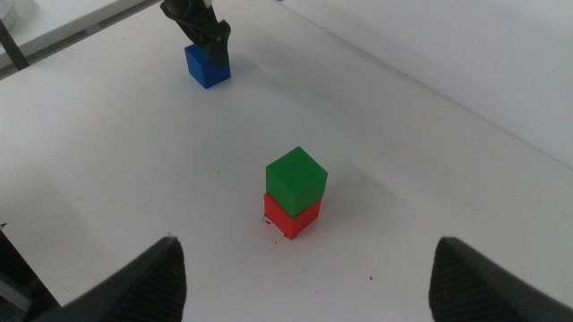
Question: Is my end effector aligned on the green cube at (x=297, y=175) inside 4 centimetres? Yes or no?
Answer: No

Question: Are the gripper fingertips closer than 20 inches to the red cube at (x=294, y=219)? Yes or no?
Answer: Yes

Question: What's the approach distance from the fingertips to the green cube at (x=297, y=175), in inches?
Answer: About 12.0 inches.

